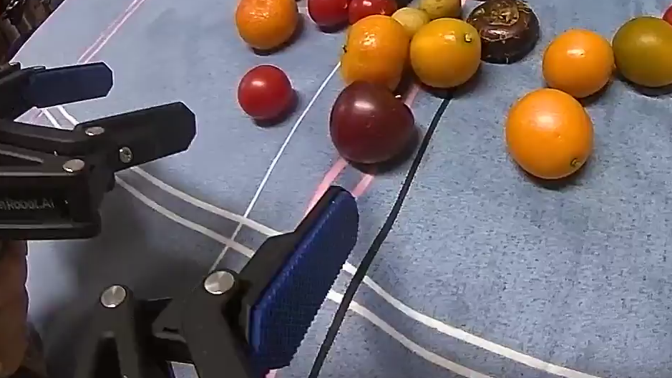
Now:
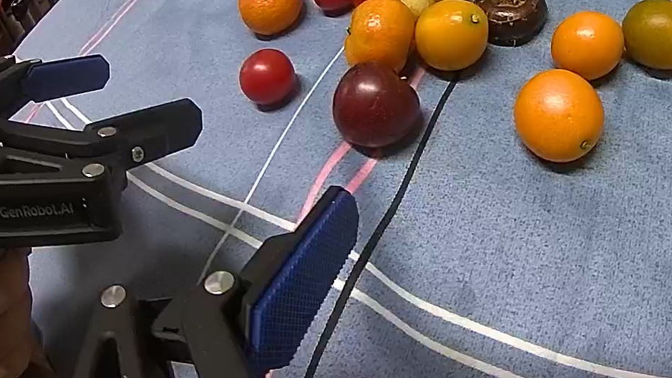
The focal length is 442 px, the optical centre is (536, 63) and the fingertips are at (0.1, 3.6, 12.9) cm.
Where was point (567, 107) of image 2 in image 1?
[557, 125]
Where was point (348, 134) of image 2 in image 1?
[344, 150]
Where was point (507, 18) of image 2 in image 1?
[499, 36]
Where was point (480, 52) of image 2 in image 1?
[473, 70]
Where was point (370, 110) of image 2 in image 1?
[366, 128]
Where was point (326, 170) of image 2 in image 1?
[323, 186]
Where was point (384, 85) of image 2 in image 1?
[379, 104]
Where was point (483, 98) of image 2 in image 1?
[475, 115]
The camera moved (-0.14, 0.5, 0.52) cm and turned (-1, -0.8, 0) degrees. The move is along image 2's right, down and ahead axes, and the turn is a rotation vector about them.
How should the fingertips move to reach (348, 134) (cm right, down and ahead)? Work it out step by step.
Match in image 1: (344, 150)
Lens distortion: too large to triangulate
Estimated depth ≈ 17.9 cm
Right of the camera ≈ -8.3 cm
Down from the camera ≈ 3.1 cm
Offset = (right, down, depth) − fingertips = (-8.3, 3.1, 17.9) − (0.1, 3.6, 12.9) = (-8.4, -0.5, 5.0) cm
Between the fingers? no
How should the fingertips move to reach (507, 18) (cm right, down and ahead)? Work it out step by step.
Match in image 1: (499, 36)
Lens distortion: small
With the camera's turn undone = (499, 36) rotated by (1, 0.8, 0) degrees = (505, 28)
Disparity in y = 28 − 18 = 10 px
Pixels from centre = 28 − 63 = -35 px
Depth = (focal length × move down − pixels from centre × move ahead) / disparity = (442 × 0.5 − (-35) × 0.52) / 10 = (221 − (-18.2)) / 10 = 239.2 / 10 = 23.9 cm
Right of the camera = (x − centre x) × depth / focal length = (507 − 536) × 23.9 / 442 = -1.6 cm
Down from the camera = (y − centre y) × depth / focal length = (18 − 63) × 23.9 / 442 = -2.4 cm
Offset = (right, down, depth) − fingertips = (-1.6, -2.4, 23.9) − (0.1, 3.6, 12.9) = (-1.7, -6.0, 11.0) cm
Between the fingers? no
